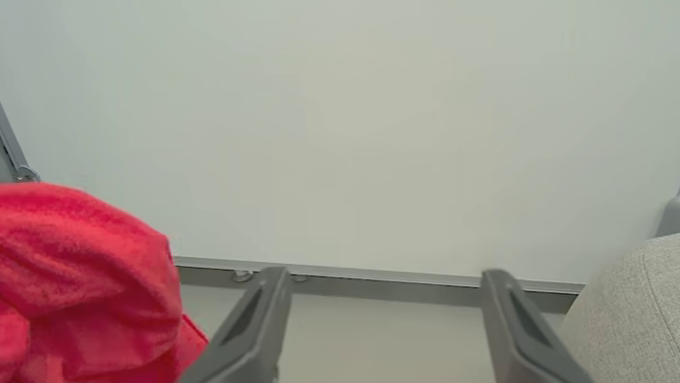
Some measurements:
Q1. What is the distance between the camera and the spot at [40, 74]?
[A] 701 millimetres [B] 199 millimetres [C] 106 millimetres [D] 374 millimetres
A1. A

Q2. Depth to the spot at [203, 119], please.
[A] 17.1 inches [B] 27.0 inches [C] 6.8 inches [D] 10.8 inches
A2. B

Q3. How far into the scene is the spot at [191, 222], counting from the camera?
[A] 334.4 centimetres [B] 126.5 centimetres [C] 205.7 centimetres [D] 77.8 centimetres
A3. D

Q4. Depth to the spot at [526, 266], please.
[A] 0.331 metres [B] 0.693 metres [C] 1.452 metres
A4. B

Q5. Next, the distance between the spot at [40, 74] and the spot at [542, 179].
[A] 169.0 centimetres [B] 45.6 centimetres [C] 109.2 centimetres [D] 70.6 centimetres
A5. D

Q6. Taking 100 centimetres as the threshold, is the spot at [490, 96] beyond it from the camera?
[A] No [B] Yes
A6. A

